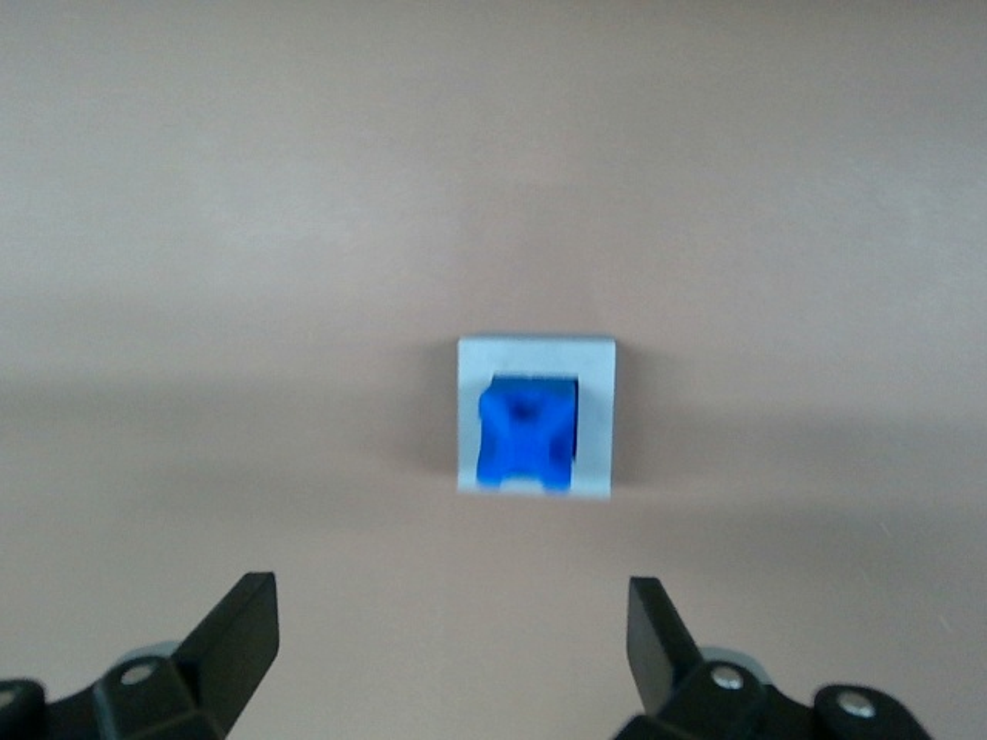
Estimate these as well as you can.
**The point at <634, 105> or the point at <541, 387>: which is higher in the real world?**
It's the point at <541, 387>.

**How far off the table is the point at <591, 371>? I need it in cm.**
It's 7.2 cm up.

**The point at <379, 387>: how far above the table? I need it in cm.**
Its height is 0.0 cm.

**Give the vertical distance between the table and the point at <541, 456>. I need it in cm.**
Its height is 8.3 cm.

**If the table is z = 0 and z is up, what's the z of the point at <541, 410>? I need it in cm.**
Its height is 8.3 cm.

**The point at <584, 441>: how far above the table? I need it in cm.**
It's 6.9 cm up.

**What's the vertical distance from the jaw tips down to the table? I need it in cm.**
The tips are 27.3 cm up.

